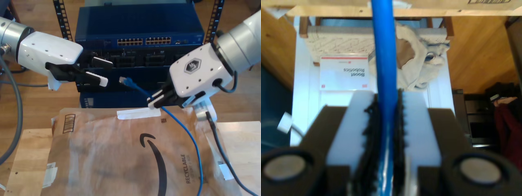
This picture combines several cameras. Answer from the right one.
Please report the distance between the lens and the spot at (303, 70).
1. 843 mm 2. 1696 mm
2. 1696 mm

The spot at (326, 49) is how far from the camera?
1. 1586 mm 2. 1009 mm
1. 1586 mm

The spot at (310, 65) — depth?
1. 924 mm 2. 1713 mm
2. 1713 mm

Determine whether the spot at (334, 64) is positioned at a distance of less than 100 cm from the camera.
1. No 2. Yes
1. No

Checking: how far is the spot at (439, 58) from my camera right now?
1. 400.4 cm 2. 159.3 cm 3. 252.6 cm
2. 159.3 cm

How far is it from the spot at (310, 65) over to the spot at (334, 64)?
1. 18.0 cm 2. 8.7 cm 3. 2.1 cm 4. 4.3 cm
1. 18.0 cm

